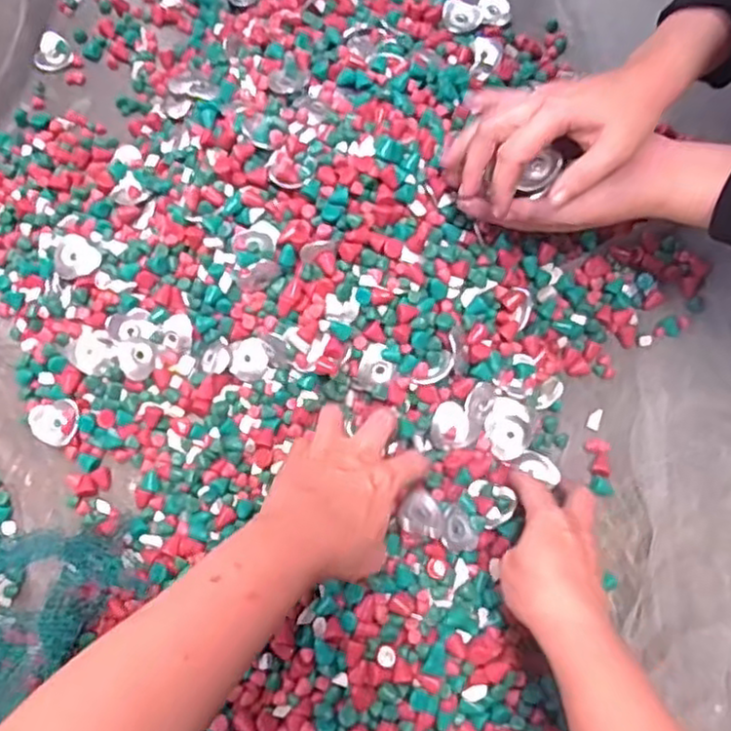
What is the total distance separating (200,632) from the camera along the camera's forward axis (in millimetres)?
337

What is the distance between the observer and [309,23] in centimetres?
62.3

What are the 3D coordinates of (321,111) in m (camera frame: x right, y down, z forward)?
(-0.036, -0.204, 0.565)

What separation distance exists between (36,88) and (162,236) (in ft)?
0.729

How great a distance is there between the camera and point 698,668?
452 millimetres

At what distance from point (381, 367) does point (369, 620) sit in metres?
0.180

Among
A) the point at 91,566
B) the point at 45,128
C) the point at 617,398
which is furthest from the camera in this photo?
the point at 45,128

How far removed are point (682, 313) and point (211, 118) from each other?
42.2cm

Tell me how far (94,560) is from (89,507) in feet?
0.158

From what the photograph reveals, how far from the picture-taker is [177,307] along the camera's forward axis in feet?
1.856

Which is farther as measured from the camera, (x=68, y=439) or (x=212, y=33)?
(x=212, y=33)

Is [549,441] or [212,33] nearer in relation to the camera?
[549,441]

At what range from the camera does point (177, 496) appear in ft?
1.748

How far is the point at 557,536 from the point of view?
43.8 cm

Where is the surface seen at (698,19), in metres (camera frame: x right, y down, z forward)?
(0.215, -0.224, 0.455)

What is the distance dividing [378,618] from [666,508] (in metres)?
0.222

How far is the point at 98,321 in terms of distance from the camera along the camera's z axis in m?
0.557

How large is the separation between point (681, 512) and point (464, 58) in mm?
415

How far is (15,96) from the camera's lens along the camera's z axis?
628mm

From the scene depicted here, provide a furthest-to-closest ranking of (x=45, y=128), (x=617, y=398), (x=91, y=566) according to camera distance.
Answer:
(x=45, y=128) > (x=617, y=398) > (x=91, y=566)

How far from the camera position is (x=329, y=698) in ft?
1.529

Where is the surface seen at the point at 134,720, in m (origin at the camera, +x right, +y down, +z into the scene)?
(-0.097, 0.149, 0.295)
